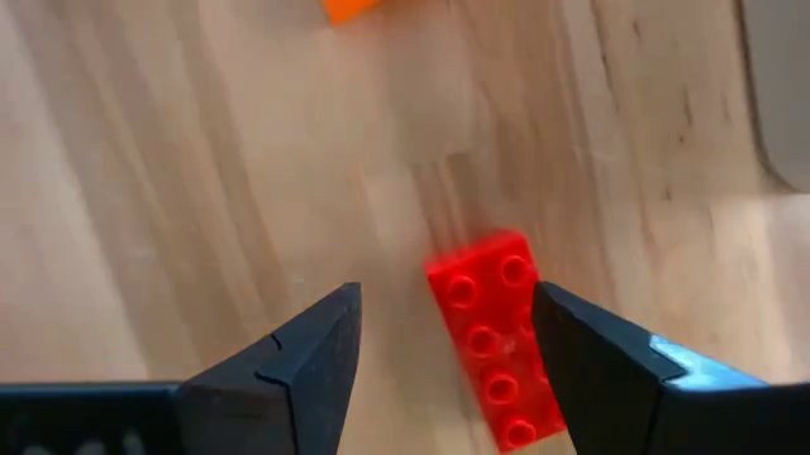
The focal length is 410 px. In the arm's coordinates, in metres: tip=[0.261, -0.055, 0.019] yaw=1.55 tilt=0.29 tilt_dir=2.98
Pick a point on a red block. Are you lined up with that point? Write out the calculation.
Red block: pixel (482, 278)
Spot straight below the gripper: (444, 281)
Offset right in the image: about 0.012 m
Offset up in the image: about 0.001 m
Image right, in the arm's axes = (cos(yaw), sin(yaw)) = (cos(1.55), sin(1.55)) = (0.021, 1.000)
Image up, in the arm's axes = (-sin(yaw), cos(yaw)) = (-1.000, 0.021)
Move = offset right * image right + offset up * image up = 0.012 * (0.021, 1.000) + 0.001 * (-1.000, 0.021) = (-0.001, 0.012) m
New position = tip + move = (0.261, -0.055) + (-0.001, 0.012) = (0.260, -0.043) m
Length of the move = sqrt((-0.001)^2 + 0.012^2) = 0.012 m
Lined up (within 0.02 m)? 0.012 < 0.02, so yes
